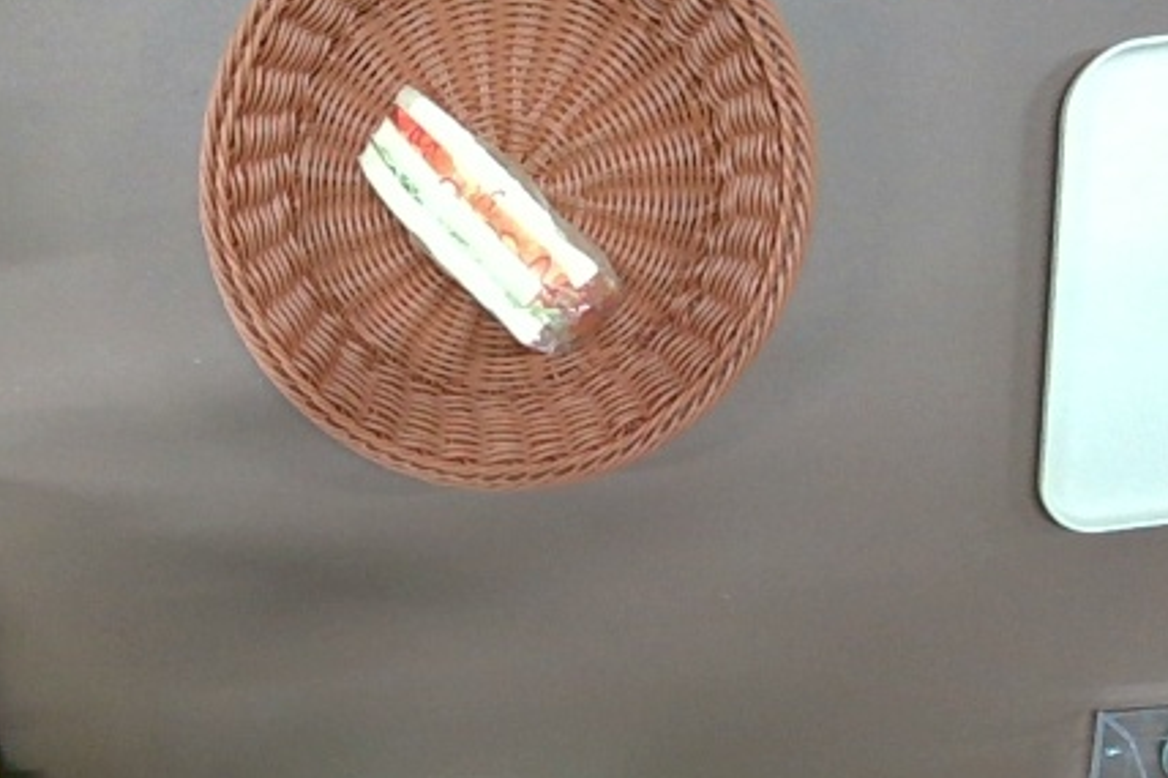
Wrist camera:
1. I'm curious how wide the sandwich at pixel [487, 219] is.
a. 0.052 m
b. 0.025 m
a. 0.052 m
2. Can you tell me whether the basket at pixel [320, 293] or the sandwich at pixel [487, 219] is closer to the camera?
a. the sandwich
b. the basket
a. the sandwich
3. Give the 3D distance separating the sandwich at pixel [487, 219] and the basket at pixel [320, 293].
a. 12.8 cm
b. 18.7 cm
a. 12.8 cm
